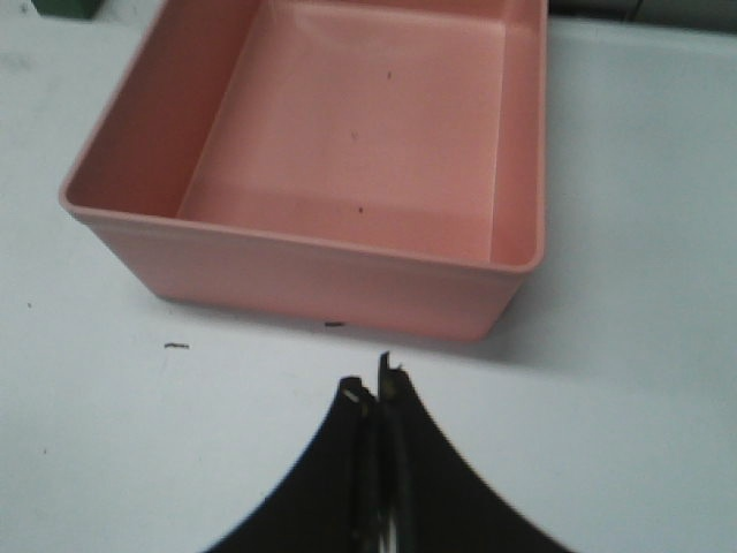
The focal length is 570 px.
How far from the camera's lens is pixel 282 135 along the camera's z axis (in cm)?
43.6

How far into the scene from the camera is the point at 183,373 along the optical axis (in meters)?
0.343

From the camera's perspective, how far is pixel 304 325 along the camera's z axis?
0.359 metres

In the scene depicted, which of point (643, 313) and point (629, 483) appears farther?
point (643, 313)

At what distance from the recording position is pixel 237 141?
43.3 cm

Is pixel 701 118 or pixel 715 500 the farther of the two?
pixel 701 118

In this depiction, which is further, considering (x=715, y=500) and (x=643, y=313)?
(x=643, y=313)

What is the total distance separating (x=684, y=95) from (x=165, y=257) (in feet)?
1.374

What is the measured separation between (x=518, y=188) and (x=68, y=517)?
0.305m

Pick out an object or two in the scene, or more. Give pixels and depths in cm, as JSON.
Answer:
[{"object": "pink plastic bin", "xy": [346, 150], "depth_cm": 42.9}, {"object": "white counter", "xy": [646, 230], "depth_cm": 39.6}]

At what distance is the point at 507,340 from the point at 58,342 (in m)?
0.278

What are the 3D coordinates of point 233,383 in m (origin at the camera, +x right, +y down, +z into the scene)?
(-0.079, 0.072, 0.340)

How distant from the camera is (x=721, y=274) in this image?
0.377 metres

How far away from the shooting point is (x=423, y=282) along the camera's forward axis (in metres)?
0.284

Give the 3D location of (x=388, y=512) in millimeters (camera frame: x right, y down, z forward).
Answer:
(4, 41, 94)

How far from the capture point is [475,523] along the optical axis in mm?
66

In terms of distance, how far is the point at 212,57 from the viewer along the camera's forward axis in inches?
16.78

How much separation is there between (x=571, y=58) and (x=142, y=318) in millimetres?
399
